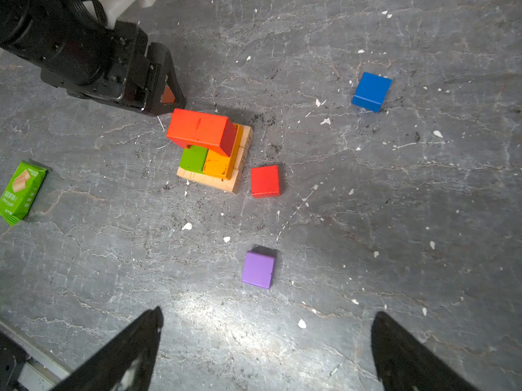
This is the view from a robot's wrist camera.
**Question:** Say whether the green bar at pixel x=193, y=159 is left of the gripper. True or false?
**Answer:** True

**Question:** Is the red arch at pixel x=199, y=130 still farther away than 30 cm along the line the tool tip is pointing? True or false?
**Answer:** False

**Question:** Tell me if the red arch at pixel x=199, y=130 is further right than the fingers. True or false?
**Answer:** False

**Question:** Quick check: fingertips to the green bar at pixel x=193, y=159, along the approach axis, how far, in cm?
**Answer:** About 17.4 cm

